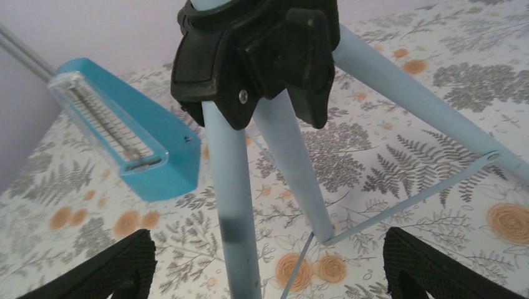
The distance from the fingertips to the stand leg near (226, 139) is 4cm.
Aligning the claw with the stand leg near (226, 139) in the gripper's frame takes 1cm left and 4cm up.
